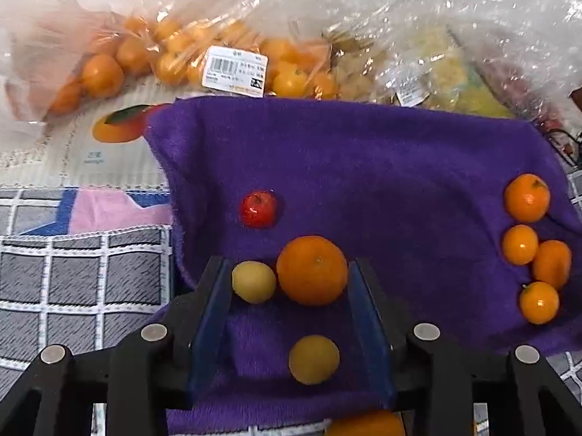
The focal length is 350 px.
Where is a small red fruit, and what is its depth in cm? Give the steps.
Location: (259, 208)
Endpoints: (238, 209), (278, 209)
Apparent span = 278 - 238 = 40 px
True span ~ 2.5 cm
Depth = focal length * true span / apparent span = 350 * 2.5 / 40 = 21.9 cm
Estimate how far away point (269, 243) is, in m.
0.220
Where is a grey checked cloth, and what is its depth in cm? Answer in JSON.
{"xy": [13, 283], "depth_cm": 16.9}
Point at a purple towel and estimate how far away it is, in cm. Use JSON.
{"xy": [381, 170], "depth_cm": 27.1}
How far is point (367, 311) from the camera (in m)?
0.090
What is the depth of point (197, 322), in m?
0.081
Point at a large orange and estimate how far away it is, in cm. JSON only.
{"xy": [313, 270], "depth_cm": 18.5}
